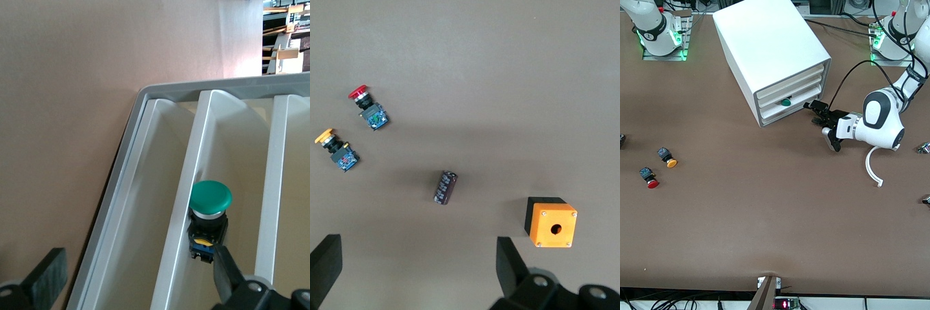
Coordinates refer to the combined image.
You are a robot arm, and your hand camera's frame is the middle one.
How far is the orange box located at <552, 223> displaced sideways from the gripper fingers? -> right by 22.7 cm
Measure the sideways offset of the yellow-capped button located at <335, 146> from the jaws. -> left by 17.6 cm
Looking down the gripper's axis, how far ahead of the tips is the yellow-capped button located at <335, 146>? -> 32.5 cm
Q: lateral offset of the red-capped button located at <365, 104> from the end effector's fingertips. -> left by 11.6 cm
